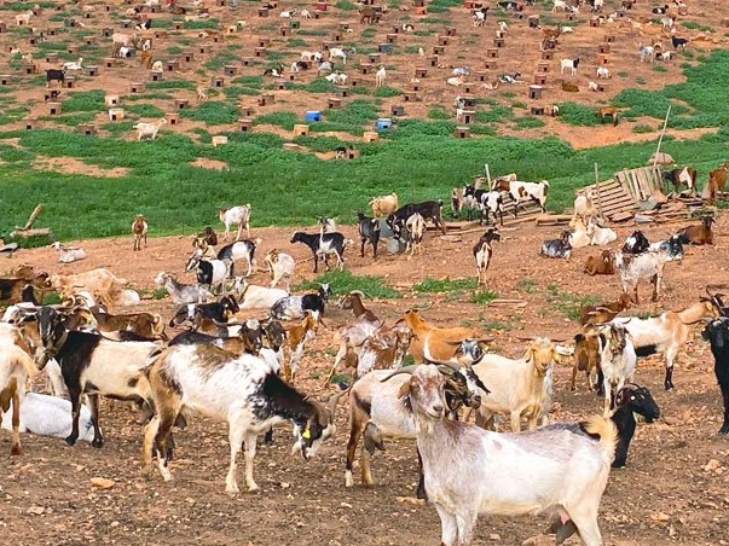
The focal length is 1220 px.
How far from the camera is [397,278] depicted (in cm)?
2497

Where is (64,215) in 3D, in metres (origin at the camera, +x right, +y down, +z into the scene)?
(-8.25, -1.59, 34.18)

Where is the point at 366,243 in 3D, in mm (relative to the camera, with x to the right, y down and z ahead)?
(62, -720, 29720)

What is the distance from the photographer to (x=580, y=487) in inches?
360

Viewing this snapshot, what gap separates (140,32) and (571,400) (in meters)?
51.1

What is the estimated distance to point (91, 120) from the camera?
49.6 m

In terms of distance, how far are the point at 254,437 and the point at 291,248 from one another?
55.5 ft

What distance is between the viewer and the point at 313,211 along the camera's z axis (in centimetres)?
3421

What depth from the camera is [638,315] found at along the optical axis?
1993 centimetres

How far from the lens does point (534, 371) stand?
42.9 ft

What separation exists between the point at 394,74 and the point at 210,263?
117 feet

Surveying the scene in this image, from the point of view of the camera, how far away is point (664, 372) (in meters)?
17.0

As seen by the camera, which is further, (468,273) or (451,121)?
(451,121)

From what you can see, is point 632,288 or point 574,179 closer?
point 632,288

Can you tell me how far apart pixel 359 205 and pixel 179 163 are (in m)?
10.8

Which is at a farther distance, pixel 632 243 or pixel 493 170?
pixel 493 170

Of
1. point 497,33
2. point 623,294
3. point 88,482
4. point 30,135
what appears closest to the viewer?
point 88,482

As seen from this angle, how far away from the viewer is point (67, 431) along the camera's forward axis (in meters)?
13.2

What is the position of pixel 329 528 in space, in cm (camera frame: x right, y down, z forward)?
(-29, 216, 1045)

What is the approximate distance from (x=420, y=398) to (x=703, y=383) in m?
8.12

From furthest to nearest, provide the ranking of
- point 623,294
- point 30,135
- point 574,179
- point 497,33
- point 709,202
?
point 497,33 → point 30,135 → point 574,179 → point 709,202 → point 623,294

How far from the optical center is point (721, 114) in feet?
167

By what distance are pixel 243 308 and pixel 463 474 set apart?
13.7m
